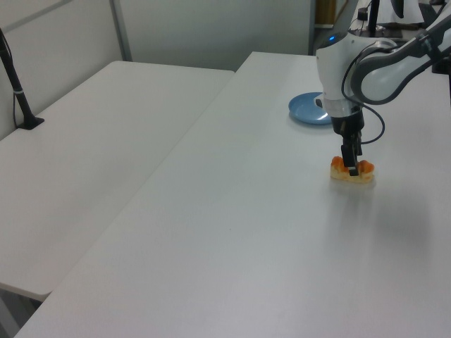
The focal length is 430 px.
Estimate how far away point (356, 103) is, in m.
0.996
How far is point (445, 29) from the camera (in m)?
0.791
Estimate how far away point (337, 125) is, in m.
1.043
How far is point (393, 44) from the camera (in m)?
0.938
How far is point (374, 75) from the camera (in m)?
0.850
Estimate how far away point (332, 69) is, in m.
0.949
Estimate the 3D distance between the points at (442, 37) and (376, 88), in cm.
14.3
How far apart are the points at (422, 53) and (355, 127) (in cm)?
25.4
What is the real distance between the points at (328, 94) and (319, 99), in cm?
6.7
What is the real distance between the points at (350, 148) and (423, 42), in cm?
29.9
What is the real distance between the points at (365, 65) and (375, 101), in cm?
7.9
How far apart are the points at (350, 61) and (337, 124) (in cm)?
16.1
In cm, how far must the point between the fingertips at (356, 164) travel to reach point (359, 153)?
4.3
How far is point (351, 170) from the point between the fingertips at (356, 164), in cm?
6.1
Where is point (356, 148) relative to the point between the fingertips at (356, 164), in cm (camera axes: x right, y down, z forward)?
-2.2, -3.9, -6.7
